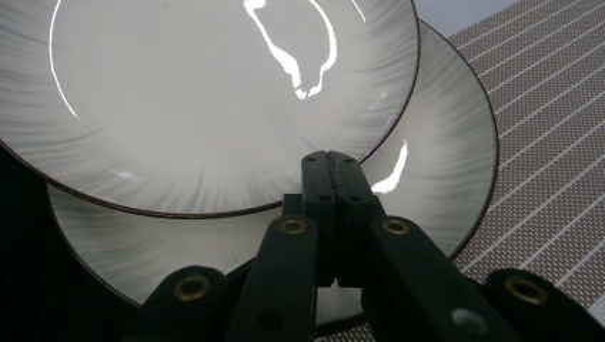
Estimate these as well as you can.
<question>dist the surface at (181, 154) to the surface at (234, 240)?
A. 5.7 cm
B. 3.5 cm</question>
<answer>A</answer>
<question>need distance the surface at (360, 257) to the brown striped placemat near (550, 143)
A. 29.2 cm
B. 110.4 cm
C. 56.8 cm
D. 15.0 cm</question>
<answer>D</answer>
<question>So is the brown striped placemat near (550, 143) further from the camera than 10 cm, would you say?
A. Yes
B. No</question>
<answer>A</answer>
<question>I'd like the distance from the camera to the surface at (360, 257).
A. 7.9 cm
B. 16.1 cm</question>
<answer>A</answer>
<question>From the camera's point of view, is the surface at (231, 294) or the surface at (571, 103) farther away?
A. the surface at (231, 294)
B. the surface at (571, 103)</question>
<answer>B</answer>
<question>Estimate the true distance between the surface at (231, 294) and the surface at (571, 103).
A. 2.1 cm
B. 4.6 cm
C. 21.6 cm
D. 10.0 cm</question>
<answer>C</answer>
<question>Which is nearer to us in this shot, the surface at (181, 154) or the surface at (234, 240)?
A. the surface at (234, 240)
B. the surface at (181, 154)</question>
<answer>A</answer>
